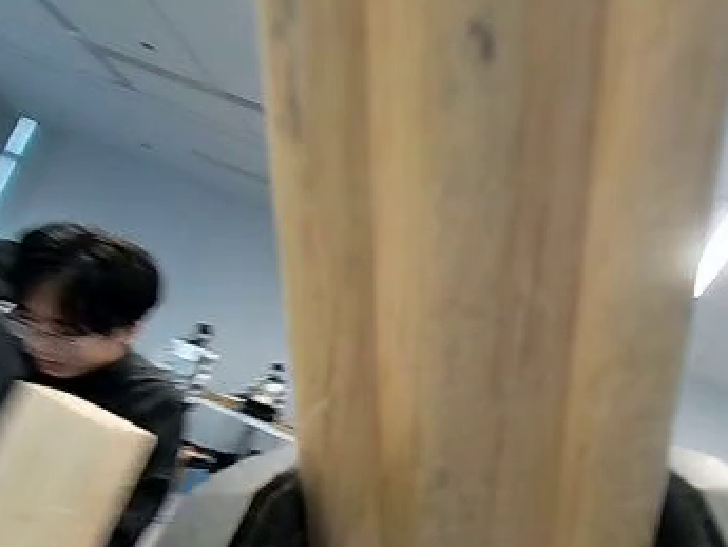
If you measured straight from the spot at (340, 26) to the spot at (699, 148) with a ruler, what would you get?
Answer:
36 mm or so.
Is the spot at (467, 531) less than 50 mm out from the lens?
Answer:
no
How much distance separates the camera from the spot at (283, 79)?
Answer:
It's roughly 70 mm from the lens.
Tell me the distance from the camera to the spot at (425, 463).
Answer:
Approximately 68 mm.
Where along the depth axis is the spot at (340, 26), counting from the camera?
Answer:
I'd estimate 68 mm.
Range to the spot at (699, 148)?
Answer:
Its depth is about 60 mm.
